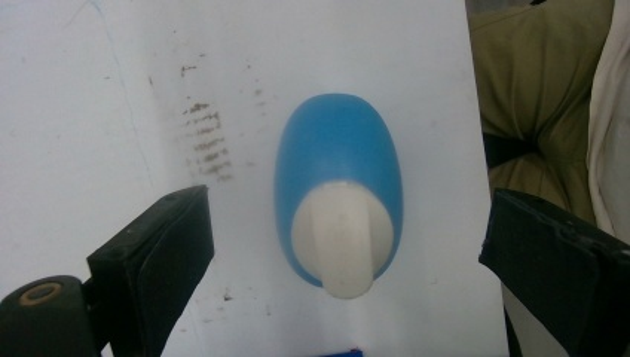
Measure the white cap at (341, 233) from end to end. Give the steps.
Actual size ≈ 3.1 cm
Edge pixels: (306, 198), (377, 270)
Size in pixels = √((377 − 306)² + (270 − 198)²) = 101 px
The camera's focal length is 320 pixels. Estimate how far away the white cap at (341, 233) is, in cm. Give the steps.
Depth = focal length × actual size ÷ size in pixels = 320 × 3.1 ÷ 101 = 9.8 cm
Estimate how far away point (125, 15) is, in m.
0.274
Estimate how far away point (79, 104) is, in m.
0.287
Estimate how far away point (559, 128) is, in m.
0.409
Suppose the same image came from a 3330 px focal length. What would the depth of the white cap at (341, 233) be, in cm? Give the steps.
Depth = focal length × actual size ÷ size in pixels = 3330 × 3.1 ÷ 101 = 102.2 cm
